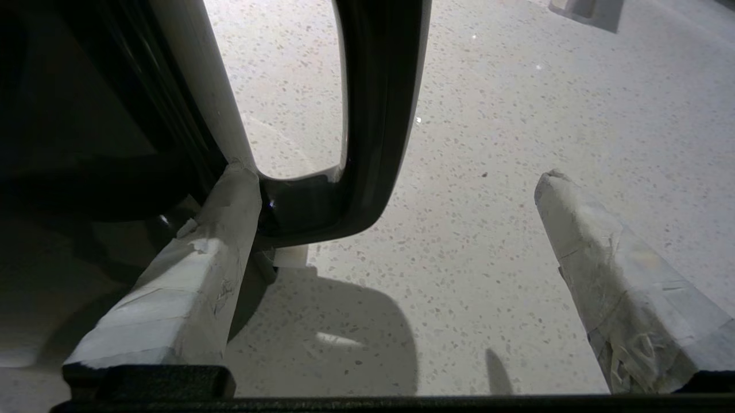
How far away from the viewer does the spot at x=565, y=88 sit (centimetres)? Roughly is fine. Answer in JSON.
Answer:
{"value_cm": 30}
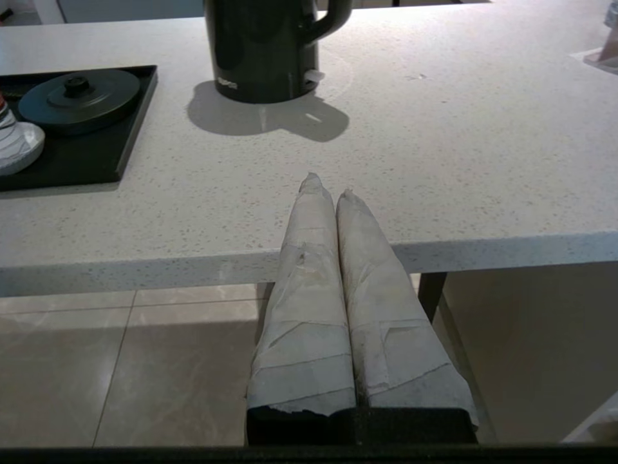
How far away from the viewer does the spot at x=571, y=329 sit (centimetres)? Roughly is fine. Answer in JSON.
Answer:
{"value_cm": 67}
